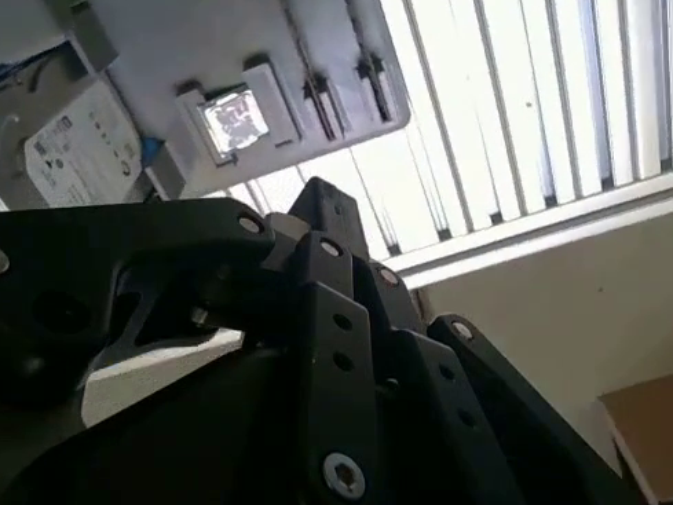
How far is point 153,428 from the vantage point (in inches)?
2.56

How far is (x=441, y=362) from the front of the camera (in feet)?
0.311

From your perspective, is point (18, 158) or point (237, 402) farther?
point (18, 158)

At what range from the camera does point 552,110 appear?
36.0 cm

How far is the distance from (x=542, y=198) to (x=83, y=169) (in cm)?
30.7

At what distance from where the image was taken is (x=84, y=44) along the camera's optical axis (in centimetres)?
28.6

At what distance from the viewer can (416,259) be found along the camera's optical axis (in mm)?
425

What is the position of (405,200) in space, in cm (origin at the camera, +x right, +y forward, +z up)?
(4.9, 39.6, 3.8)

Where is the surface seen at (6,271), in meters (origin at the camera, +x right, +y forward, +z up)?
(-0.043, 0.069, -0.003)

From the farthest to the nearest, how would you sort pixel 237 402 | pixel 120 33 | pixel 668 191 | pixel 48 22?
pixel 668 191
pixel 120 33
pixel 48 22
pixel 237 402

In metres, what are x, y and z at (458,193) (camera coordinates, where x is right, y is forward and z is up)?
(0.088, 0.396, 0.043)

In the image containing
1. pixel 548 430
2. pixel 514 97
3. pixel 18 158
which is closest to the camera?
pixel 548 430

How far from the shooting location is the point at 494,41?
0.333m

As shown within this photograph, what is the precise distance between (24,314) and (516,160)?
363mm

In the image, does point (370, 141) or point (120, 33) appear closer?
point (120, 33)

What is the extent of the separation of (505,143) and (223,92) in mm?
192

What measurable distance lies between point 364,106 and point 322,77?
1.27 inches

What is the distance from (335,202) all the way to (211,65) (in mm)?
219

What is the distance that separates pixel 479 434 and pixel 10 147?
0.234 metres

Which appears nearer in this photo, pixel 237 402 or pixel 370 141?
pixel 237 402

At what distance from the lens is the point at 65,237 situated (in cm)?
8.0

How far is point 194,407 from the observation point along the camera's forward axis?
7.1 centimetres

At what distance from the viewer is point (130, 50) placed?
0.319 m
